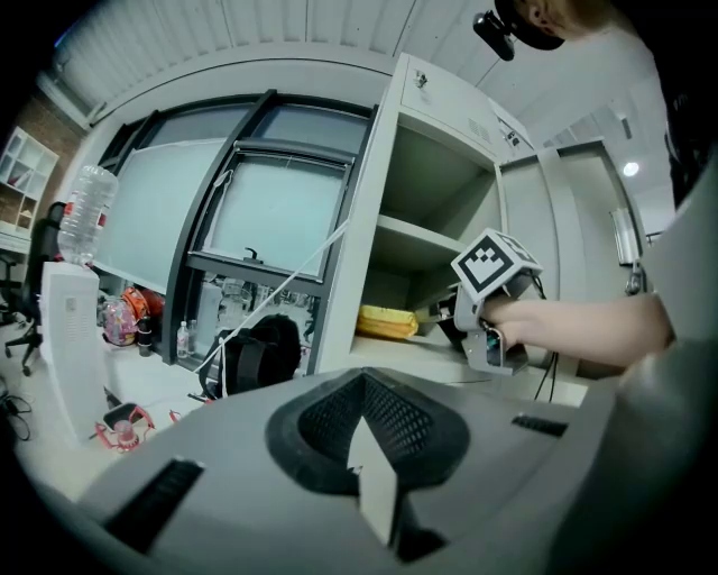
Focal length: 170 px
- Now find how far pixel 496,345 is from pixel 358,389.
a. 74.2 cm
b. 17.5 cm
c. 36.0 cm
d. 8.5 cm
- b
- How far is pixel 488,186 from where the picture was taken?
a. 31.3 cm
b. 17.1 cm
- a
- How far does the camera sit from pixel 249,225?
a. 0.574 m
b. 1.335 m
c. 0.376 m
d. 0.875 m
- d
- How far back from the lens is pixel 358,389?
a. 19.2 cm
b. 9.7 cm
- b
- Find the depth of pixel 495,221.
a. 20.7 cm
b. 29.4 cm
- b
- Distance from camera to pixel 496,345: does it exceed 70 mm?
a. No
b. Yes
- b
